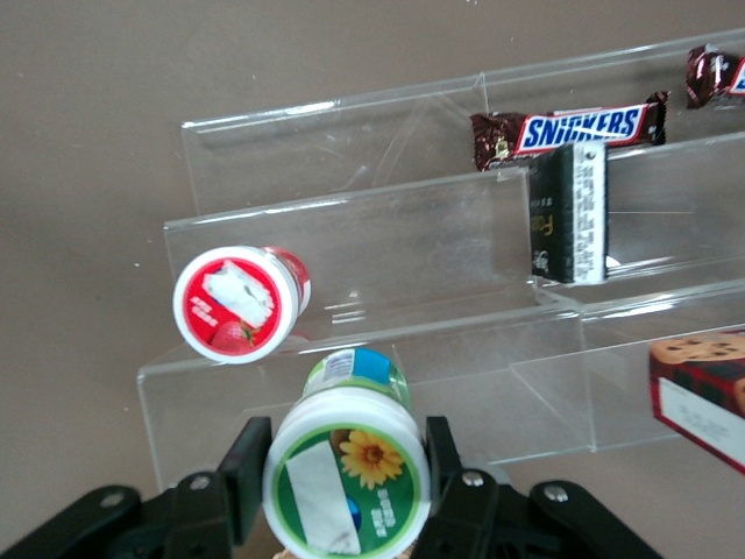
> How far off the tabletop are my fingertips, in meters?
0.226 metres
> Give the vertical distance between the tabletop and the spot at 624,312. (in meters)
0.142 metres
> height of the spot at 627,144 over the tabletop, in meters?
0.046 metres
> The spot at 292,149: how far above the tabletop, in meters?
0.000 metres
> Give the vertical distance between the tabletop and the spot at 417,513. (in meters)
0.248 metres
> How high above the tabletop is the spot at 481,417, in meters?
0.145 metres
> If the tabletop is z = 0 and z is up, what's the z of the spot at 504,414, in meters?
0.145 metres
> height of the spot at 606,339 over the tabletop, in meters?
0.145 metres
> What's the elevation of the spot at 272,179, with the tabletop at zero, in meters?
0.000 metres
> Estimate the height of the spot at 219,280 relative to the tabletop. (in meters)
0.173 metres
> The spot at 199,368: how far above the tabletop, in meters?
0.150 metres
